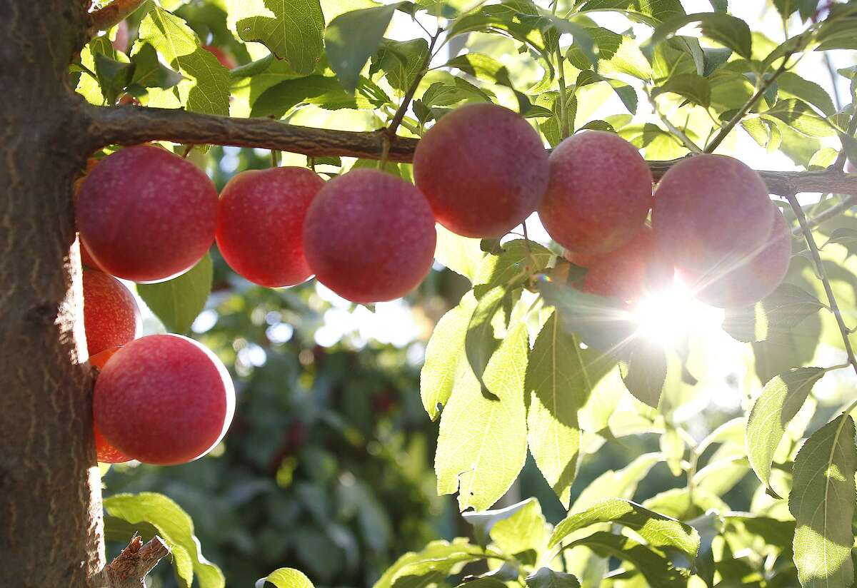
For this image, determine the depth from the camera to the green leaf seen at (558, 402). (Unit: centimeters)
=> 55.0 centimeters
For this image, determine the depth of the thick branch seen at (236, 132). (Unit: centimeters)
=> 46.5 centimeters
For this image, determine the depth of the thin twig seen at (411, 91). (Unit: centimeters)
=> 46.9 centimeters
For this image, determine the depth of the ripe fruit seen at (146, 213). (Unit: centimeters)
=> 45.8 centimeters
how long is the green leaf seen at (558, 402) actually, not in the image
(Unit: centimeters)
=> 8.1 centimeters
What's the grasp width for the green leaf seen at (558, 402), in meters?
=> 0.025 meters
